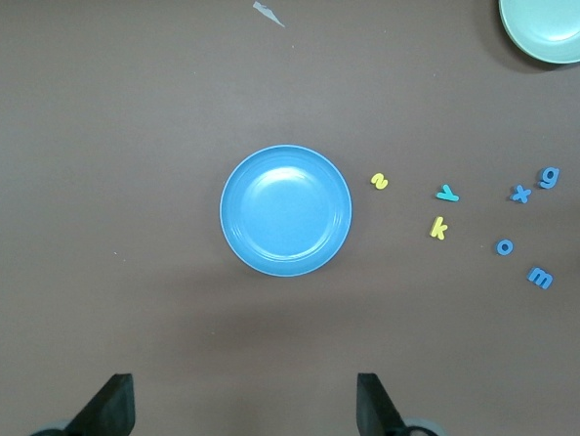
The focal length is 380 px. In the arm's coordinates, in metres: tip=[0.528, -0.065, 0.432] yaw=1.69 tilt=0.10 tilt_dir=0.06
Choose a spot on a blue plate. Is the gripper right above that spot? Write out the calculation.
Blue plate: pixel (285, 205)
Going straight down, the gripper lands at: (265, 228)
Gap right in the picture: about 0.031 m
Gap up in the picture: about 0.034 m
Picture right, in the arm's axes = (cos(yaw), sin(yaw)) = (cos(1.69), sin(1.69)) = (-0.119, 0.993)
Picture up, in the arm's axes = (-sin(yaw), cos(yaw)) = (-0.993, -0.119)
Move = gap right * picture right + gap up * picture up = 0.031 * (-0.119, 0.993) + 0.034 * (-0.993, -0.119) = (-0.037, 0.027) m
Goal = tip + move = (0.528, -0.065) + (-0.037, 0.027) = (0.491, -0.038) m
Distance to move = sqrt((-0.037)^2 + 0.027^2) = 0.046 m
Lined up (within 0.02 m)? 0.046 >= 0.02, so no
